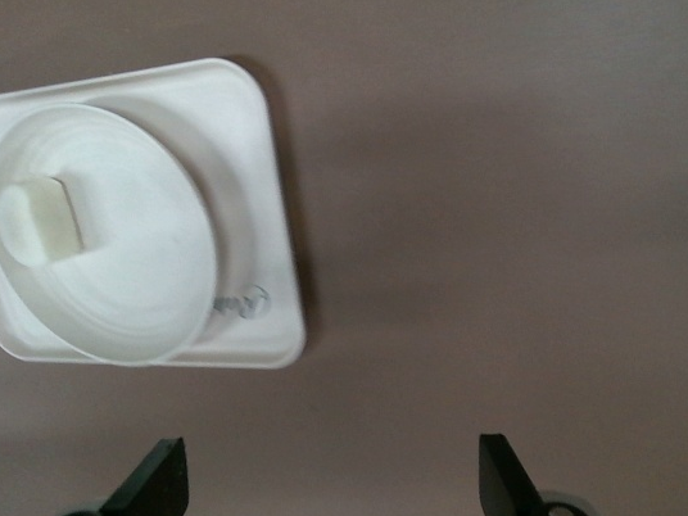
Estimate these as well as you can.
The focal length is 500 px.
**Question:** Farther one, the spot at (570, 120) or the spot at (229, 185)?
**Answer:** Farther: the spot at (229, 185)

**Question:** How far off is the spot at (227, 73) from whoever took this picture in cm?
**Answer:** It's roughly 31.7 cm from the lens.

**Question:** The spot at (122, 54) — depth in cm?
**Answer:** Roughly 33.9 cm from the viewpoint.

